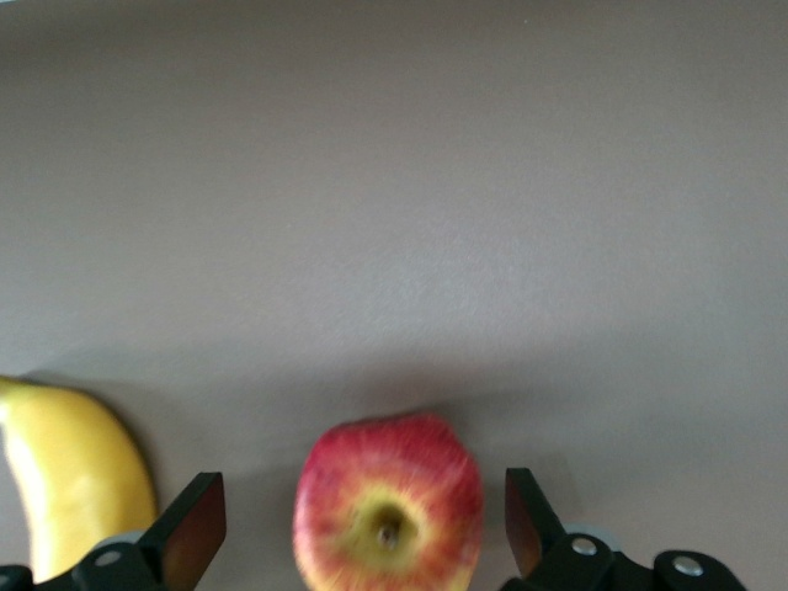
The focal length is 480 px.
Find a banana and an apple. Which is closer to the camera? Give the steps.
Banana: pixel (78, 467), depth: about 18.8 cm
Apple: pixel (389, 495), depth: about 15.7 cm
Compare the depths: 15.7 < 18.8
Answer: apple
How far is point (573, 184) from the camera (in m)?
0.21
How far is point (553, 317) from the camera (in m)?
0.21
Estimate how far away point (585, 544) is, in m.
0.10
